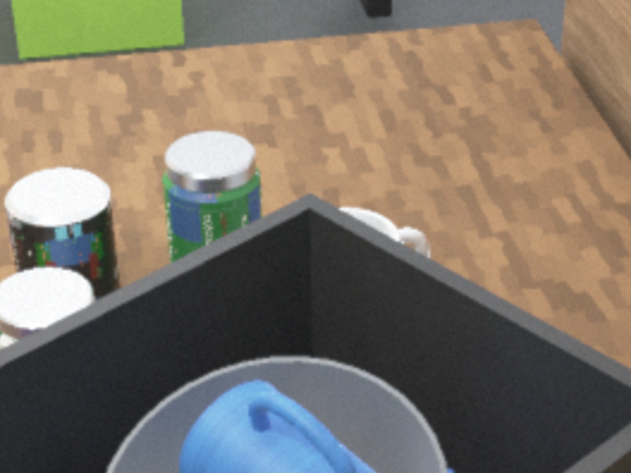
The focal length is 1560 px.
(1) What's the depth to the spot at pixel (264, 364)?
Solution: 0.857 m.
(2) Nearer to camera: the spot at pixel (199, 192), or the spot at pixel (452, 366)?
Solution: The spot at pixel (452, 366).
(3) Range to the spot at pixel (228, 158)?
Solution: 1.109 m.
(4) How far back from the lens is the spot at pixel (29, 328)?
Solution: 1.010 m.
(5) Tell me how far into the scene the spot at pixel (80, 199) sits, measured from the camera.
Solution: 1.122 m.
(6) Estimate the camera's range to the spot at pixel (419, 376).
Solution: 0.980 m.
